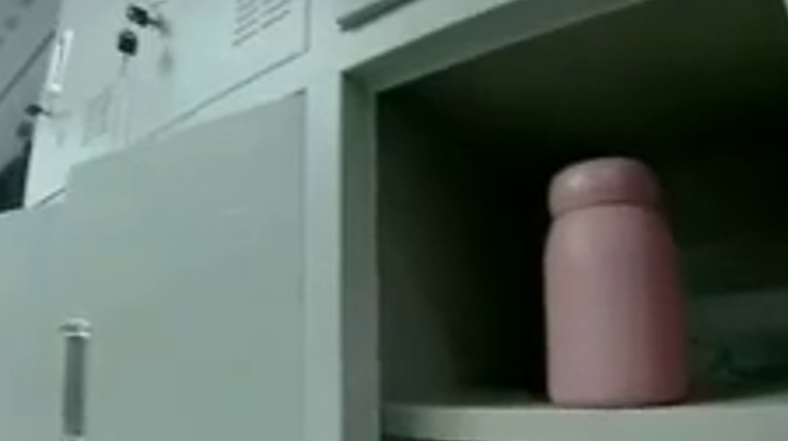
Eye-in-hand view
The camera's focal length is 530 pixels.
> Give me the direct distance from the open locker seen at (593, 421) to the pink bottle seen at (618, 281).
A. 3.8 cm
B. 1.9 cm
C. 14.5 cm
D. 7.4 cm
D
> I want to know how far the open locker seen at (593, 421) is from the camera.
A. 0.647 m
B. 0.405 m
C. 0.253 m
C
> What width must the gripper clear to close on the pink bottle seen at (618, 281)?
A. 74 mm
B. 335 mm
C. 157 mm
A
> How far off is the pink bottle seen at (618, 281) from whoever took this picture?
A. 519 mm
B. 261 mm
B
